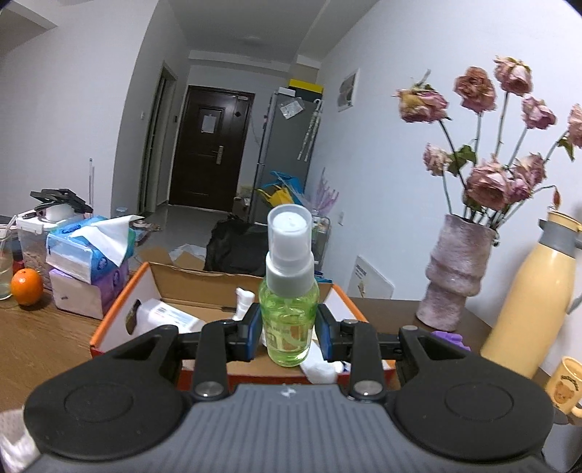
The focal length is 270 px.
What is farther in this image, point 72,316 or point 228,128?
point 228,128

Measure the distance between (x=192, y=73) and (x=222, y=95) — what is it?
68.5 centimetres

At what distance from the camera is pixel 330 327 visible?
0.110m

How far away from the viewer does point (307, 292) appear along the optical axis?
12.2cm

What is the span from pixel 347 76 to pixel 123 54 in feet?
6.985

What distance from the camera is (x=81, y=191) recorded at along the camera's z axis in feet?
6.728

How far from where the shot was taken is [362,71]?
1.725 m

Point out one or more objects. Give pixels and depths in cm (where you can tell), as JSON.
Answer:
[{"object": "bear mug", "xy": [565, 388]}, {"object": "orange cardboard box", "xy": [119, 309], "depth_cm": 26.7}, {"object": "green spray bottle", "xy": [289, 313], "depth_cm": 12.4}, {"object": "yellow thermos", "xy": [530, 302]}]

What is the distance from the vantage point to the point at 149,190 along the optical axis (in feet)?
11.201

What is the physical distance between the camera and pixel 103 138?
77.82 inches

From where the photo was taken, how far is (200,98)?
391.0 cm

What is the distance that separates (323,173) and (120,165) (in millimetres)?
1995

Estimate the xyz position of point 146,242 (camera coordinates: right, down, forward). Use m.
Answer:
(-1.494, -0.001, 2.551)

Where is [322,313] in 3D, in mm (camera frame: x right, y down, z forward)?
(15, 34, 127)

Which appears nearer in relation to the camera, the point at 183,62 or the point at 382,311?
the point at 382,311

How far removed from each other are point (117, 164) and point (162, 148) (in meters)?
1.452

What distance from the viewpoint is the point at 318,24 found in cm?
214.5

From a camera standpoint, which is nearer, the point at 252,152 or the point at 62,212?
the point at 62,212
